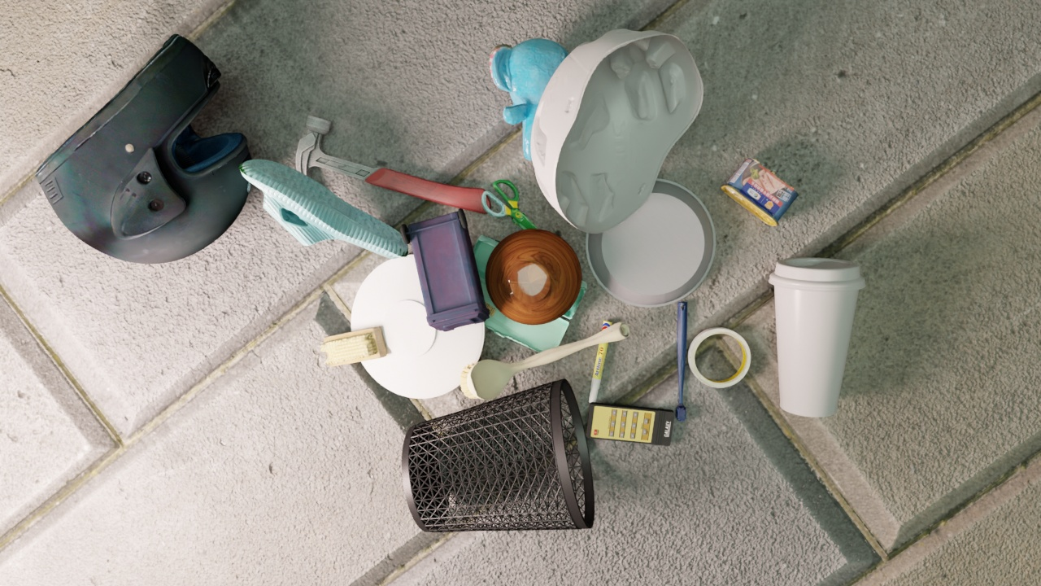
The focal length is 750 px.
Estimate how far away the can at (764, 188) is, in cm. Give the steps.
Opposite edges: (735, 172), (787, 210)
Physical size parallel to the image plane: about 9.7 cm
Size in the image = sqrt((787 - 735)^2 + (210 - 172)^2) = 64 px
Distance from the camera = focal length * physical size / size in the image = 750 * 9.7 / 64 = 113.7 cm
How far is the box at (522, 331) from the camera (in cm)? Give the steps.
Opposite edges: (473, 248), (581, 299)
Physical size parallel to the image plane: about 18.7 cm
Size in the image = sqrt((581 - 473)^2 + (299 - 248)^2) = 119 px
Distance from the camera = focal length * physical size / size in the image = 750 * 18.7 / 119 = 117.9 cm
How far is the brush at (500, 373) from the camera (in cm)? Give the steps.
Opposite edges: (461, 390), (626, 324)
Physical size parallel to the image plane: about 26.9 cm
Size in the image = sqrt((626 - 461)^2 + (390 - 324)^2) = 178 px
Distance from the camera = focal length * physical size / size in the image = 750 * 26.9 / 178 = 113.3 cm
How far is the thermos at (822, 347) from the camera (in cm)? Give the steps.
Opposite edges: (816, 258), (816, 417)
Physical size parallel to the image plane: about 23.7 cm
Size in the image = 417 - 258 = 159 px
Distance from the camera = focal length * physical size / size in the image = 750 * 23.7 / 159 = 111.8 cm
